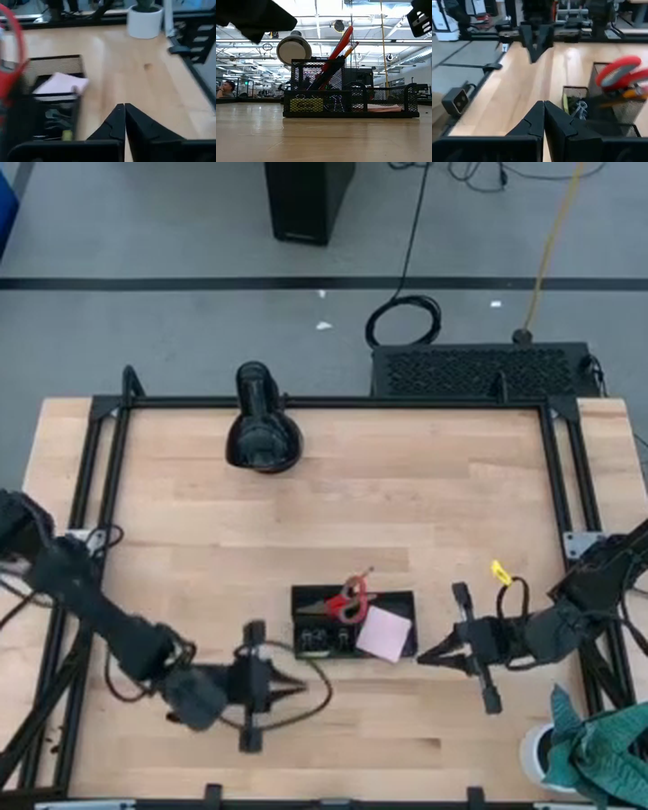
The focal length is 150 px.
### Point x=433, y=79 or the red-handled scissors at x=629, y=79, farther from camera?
point x=433, y=79

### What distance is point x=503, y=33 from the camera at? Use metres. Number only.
0.319

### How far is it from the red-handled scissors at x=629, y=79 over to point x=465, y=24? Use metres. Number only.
0.679

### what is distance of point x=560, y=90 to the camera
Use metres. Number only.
0.374

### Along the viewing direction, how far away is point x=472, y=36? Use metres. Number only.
0.666

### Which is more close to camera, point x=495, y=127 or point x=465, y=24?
point x=495, y=127

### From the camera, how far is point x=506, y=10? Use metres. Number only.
0.570

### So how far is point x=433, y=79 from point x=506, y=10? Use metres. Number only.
1.730

